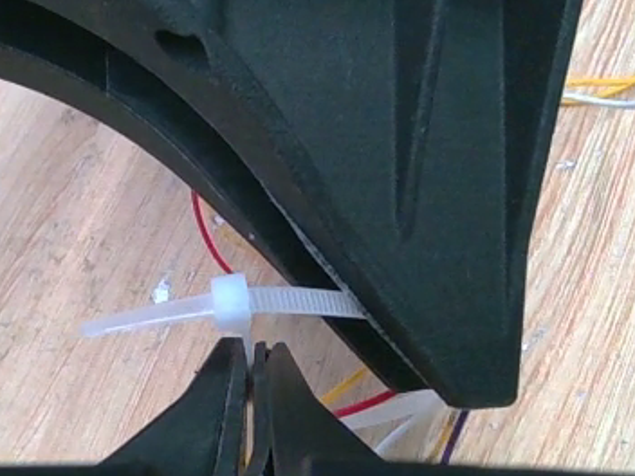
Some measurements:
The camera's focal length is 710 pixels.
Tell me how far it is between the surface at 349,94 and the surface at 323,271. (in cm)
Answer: 3.9 cm or so.
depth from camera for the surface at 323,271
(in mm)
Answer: 137 mm.
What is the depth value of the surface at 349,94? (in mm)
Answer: It's about 111 mm away.
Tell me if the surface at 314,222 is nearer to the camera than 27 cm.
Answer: yes
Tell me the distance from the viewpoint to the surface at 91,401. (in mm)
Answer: Around 253 mm.
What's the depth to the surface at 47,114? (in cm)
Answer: Its depth is about 35.2 cm.
